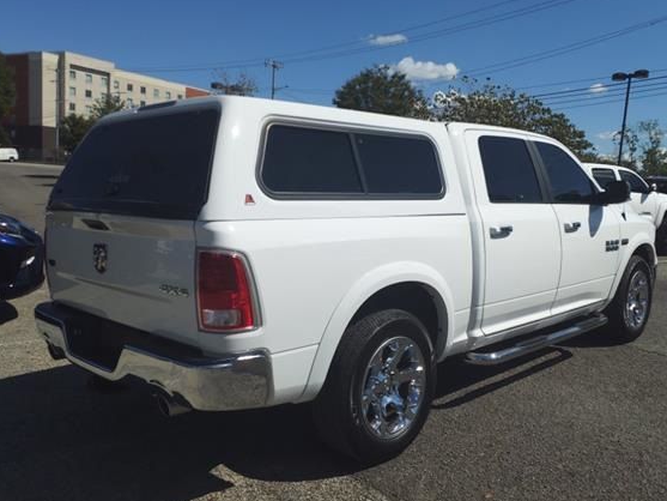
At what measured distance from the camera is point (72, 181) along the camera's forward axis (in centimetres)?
386

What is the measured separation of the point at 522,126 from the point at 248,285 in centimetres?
2800

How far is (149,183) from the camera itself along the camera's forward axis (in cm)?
322

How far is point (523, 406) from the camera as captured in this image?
429 centimetres

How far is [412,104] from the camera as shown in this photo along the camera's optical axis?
33.2m

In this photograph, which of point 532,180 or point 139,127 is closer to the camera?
point 139,127

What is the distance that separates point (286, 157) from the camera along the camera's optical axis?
3.12 meters

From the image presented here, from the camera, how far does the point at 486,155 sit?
14.2 ft

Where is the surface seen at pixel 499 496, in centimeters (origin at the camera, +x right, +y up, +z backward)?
(83, -123, -313)

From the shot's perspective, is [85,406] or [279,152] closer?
[279,152]

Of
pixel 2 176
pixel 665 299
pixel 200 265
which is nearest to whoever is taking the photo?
pixel 200 265

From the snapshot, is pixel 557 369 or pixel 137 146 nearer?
pixel 137 146

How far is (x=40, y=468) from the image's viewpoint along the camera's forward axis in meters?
3.51

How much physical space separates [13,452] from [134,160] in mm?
1875

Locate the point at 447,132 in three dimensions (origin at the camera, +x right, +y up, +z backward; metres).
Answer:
(0.74, 0.77, -4.11)

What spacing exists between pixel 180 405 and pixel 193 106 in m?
1.46

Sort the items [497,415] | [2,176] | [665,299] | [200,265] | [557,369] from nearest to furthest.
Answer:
[200,265], [497,415], [557,369], [665,299], [2,176]

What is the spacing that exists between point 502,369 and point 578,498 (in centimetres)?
198

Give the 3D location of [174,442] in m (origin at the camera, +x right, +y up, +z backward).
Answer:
(-0.96, -1.16, -3.82)

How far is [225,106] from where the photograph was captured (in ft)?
9.80

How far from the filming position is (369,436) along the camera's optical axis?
3313mm

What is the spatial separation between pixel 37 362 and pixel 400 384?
3316 millimetres

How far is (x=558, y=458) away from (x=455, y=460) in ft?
1.92
